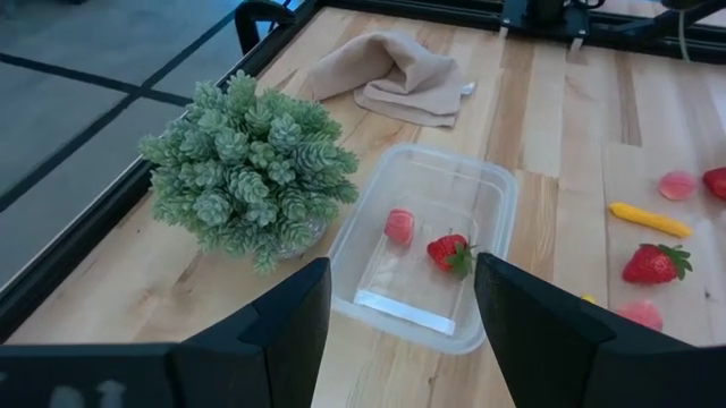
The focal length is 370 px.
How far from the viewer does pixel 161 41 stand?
2.35 metres

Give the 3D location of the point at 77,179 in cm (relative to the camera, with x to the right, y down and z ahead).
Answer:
(-127.7, -12.5, 160.8)

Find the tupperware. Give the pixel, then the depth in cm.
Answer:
(425,243), 33.8 cm

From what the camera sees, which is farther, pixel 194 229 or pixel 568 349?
pixel 194 229

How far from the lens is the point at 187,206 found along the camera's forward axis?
0.24 metres

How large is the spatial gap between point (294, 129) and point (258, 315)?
0.18 m

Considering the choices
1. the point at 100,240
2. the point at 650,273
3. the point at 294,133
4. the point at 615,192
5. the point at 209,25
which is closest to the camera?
the point at 294,133

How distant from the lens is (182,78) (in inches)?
81.90

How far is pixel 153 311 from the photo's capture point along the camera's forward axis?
303 millimetres

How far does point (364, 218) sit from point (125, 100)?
218.9cm

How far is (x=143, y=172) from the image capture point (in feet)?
1.25

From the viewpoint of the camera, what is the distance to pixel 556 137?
42.5 cm

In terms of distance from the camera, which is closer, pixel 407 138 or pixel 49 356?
pixel 49 356

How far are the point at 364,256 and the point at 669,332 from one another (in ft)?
0.82

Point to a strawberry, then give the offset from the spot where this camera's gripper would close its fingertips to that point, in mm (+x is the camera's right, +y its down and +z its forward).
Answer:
(452, 252), offset (60, 17, 192)

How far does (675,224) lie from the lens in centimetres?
33.5

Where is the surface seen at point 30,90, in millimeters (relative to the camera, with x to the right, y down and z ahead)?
(-1895, -664, 2050)

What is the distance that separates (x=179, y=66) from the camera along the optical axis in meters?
2.17

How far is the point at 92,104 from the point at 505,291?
2467mm
